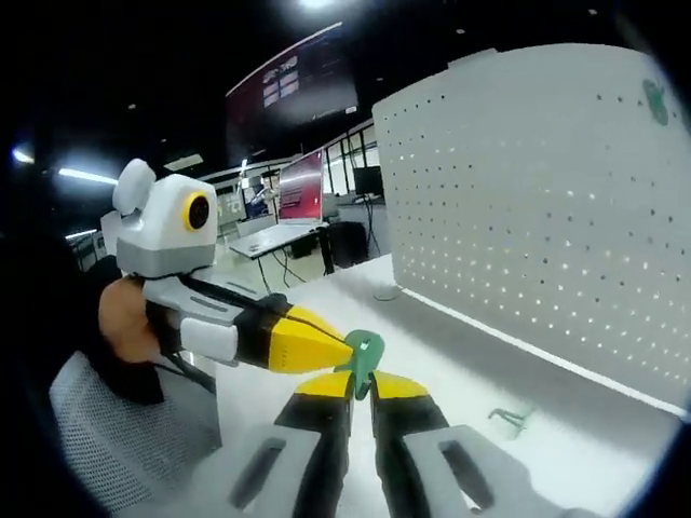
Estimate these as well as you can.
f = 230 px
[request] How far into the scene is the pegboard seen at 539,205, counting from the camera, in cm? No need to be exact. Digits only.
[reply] 18
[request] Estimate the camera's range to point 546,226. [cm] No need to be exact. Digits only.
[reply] 18
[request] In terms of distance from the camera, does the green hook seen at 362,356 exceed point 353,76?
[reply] No
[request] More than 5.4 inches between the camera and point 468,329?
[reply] Yes
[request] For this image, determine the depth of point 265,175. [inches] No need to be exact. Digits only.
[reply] 200
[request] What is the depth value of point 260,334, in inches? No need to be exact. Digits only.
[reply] 4
